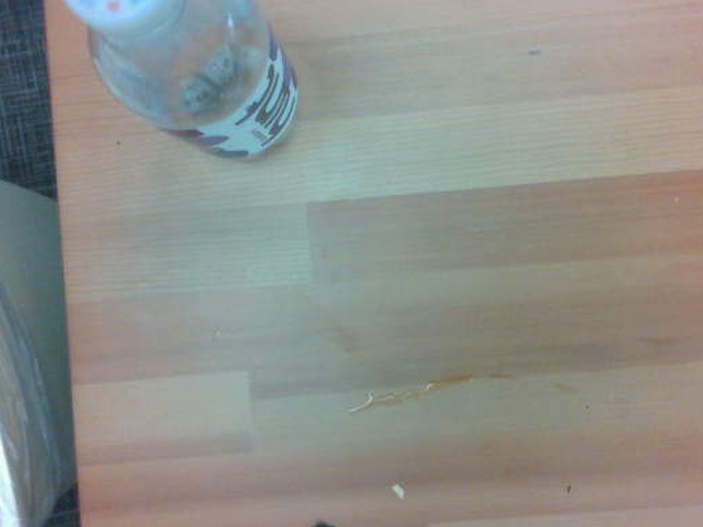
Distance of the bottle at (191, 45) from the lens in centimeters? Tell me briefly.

Its depth is about 28.6 centimeters.

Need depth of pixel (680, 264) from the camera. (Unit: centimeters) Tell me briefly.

Estimated at 43.3 centimeters.

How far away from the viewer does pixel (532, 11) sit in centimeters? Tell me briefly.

Around 43.9 centimeters.

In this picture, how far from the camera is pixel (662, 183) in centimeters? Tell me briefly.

I'd estimate 43.4 centimeters.

